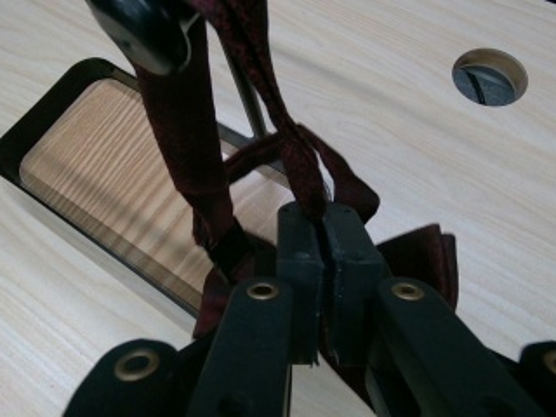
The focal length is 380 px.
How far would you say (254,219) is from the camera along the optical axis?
0.755 ft

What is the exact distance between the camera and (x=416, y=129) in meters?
0.249

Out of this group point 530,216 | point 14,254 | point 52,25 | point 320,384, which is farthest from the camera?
point 52,25

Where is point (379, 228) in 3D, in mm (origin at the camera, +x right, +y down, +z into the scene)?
(61, 12, 228)

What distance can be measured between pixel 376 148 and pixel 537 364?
0.664ft

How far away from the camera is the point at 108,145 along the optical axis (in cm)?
25.6

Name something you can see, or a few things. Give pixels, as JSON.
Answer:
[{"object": "dark red fabric strap", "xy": [296, 148]}, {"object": "metal rack", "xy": [141, 30]}]

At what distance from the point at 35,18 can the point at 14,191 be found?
0.162 metres

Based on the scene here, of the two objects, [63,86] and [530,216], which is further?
[63,86]

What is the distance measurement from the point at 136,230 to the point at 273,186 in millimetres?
89

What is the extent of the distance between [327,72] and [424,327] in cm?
24.2

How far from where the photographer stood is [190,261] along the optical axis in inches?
8.80

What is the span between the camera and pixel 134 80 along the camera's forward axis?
0.850ft

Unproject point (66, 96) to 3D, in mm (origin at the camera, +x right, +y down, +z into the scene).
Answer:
(-148, -79, 264)

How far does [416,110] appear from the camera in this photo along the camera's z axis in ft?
0.833

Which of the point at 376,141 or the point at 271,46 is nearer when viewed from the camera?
the point at 376,141

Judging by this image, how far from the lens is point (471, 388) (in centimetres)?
4.9

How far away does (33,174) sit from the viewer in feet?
0.829
